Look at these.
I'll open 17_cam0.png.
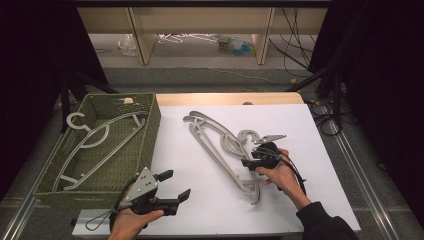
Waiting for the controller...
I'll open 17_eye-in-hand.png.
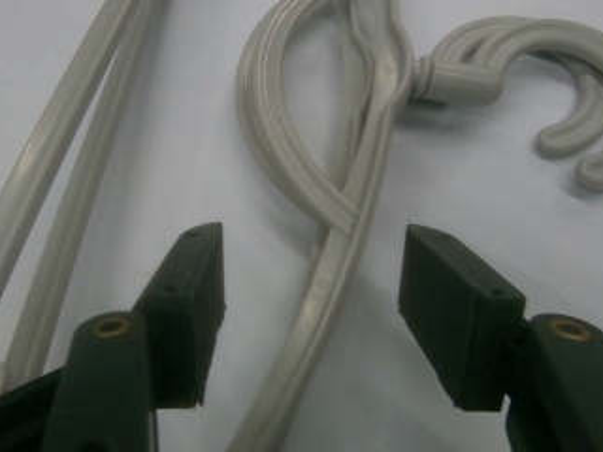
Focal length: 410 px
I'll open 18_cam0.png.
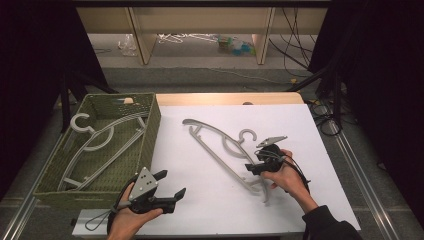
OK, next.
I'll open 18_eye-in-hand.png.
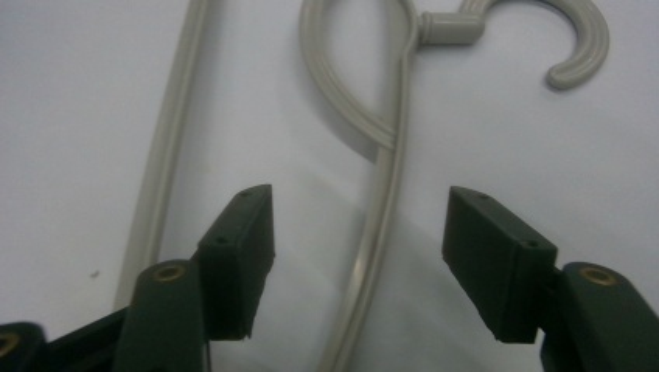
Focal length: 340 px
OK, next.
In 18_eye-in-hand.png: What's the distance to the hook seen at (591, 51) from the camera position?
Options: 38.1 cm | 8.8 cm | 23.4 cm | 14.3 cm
14.3 cm
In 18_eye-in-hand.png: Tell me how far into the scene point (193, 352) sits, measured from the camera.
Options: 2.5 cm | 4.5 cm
4.5 cm
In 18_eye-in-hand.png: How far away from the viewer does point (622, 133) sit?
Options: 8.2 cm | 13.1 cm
13.1 cm
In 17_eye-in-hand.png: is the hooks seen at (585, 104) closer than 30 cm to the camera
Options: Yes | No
Yes
